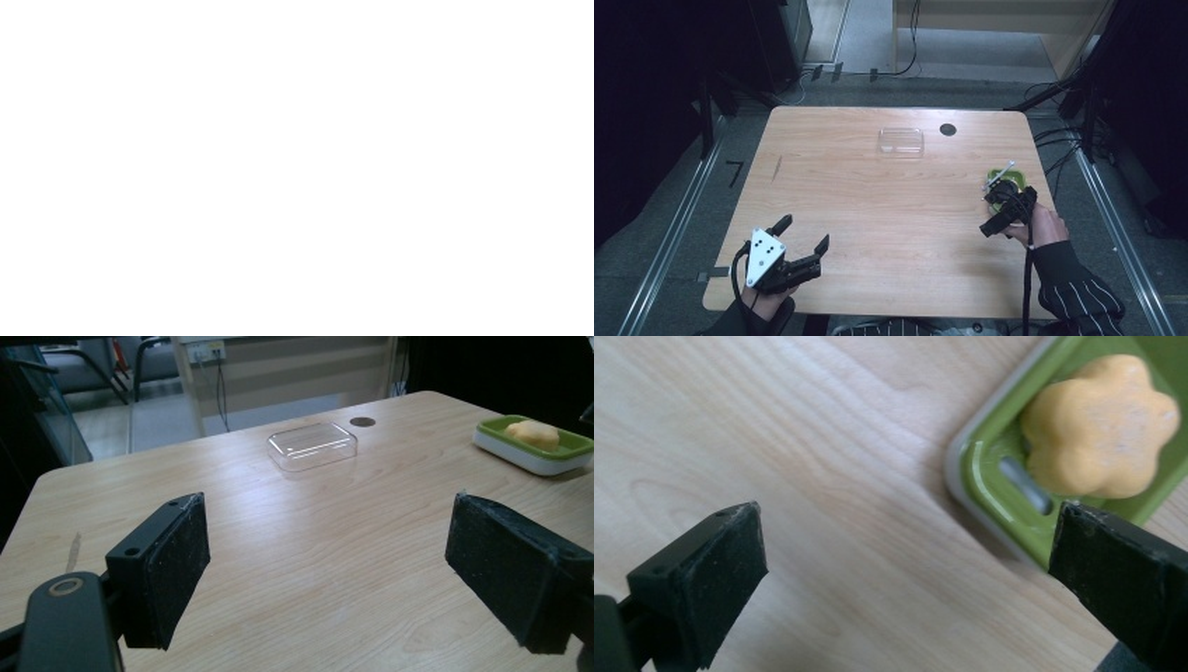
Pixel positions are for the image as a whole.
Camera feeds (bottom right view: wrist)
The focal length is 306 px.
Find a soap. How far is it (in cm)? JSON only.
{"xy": [1102, 423], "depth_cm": 12.9}
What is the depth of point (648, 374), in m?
0.138
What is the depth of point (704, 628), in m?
0.062
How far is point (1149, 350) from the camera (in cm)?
15.3
